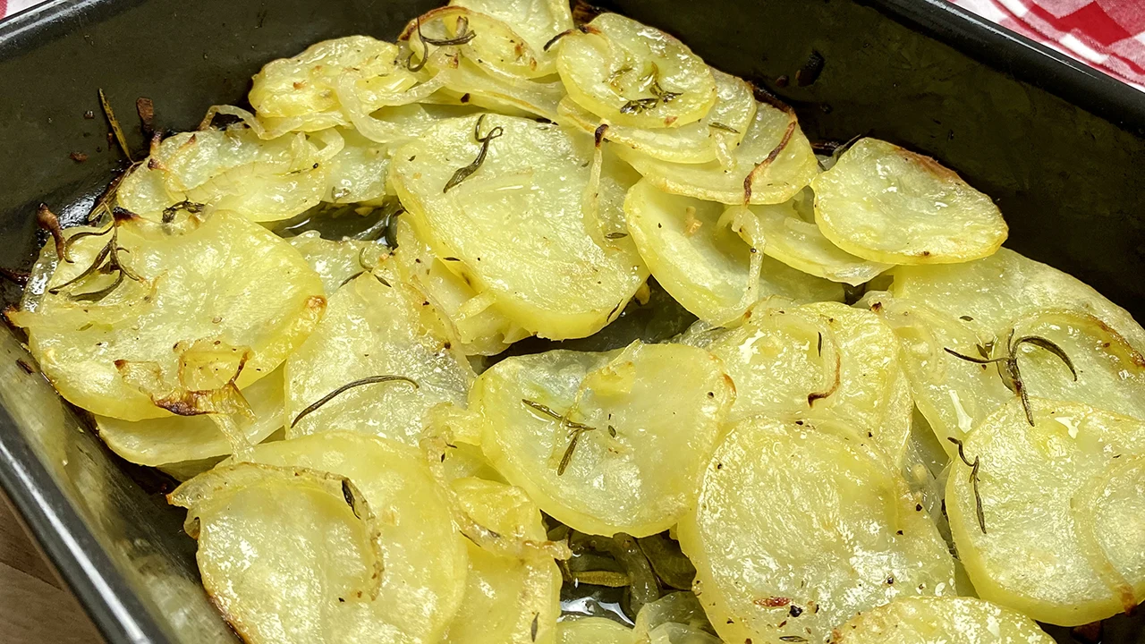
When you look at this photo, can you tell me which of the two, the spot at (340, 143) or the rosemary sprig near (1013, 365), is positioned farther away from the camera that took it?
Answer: the spot at (340, 143)
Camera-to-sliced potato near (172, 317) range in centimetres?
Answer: 27.4 centimeters
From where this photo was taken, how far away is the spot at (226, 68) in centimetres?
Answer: 32.5 centimeters
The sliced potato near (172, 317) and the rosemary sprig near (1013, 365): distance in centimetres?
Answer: 17.7 centimeters
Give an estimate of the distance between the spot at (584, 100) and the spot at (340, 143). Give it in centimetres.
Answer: 6.0 centimeters
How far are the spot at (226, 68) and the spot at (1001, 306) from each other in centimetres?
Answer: 19.6 centimeters
